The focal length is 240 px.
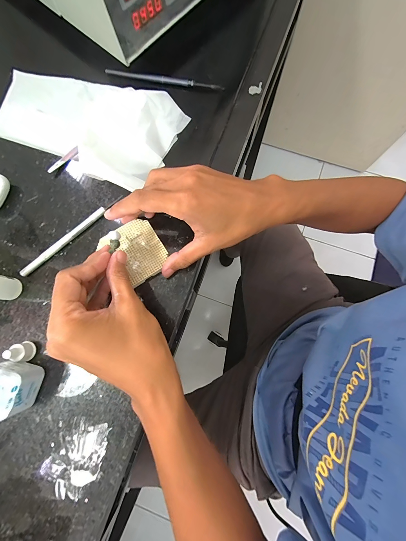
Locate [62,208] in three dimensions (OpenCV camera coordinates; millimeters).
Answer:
(-168, -75, 285)

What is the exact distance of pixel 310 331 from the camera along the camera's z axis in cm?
42.5

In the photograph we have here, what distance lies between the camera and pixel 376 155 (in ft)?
3.33

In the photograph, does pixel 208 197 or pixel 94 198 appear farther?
pixel 94 198

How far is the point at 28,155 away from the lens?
300 mm

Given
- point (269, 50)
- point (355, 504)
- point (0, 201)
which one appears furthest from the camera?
point (269, 50)

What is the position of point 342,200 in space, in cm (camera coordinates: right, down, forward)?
(16.1, -8.1, 27.5)

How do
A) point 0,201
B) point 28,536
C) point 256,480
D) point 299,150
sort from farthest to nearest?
point 299,150, point 256,480, point 0,201, point 28,536

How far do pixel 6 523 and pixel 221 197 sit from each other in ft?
1.20

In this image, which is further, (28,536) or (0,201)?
(0,201)

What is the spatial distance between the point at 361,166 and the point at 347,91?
0.32 metres

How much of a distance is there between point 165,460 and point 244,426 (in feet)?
0.95

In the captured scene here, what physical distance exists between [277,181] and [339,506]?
29.5cm

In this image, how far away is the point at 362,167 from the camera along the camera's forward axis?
42.39 inches

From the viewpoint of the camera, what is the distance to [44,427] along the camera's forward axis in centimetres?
23.8

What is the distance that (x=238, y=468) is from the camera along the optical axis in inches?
17.03

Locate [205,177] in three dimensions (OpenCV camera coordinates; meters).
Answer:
(0.002, -0.087, 0.222)

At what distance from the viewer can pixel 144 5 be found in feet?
0.94

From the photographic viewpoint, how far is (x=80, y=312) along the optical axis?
17.8 centimetres

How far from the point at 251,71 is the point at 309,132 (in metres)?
0.87

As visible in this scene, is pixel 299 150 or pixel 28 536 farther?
pixel 299 150

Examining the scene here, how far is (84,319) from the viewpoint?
177 mm

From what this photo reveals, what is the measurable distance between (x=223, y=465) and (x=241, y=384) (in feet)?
0.98
